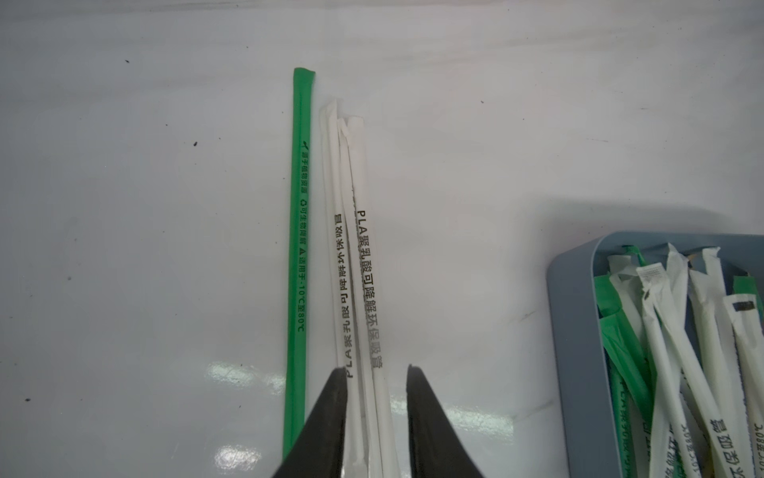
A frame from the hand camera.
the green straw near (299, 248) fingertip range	10 centimeters
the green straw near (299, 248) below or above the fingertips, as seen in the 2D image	above
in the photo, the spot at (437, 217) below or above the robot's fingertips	above
